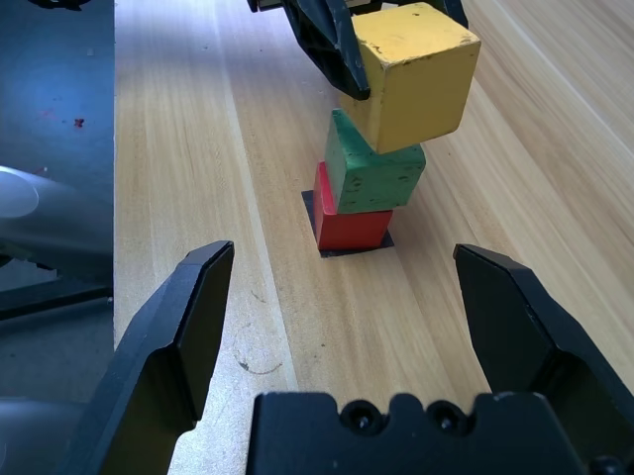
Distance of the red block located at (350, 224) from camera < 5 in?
Nope.
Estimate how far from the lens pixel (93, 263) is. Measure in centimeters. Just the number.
43.9
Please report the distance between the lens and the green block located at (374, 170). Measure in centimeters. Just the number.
17.9
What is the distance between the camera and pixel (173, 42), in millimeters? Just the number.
333
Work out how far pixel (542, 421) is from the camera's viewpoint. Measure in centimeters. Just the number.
6.0
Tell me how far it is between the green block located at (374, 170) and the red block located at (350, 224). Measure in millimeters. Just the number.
45
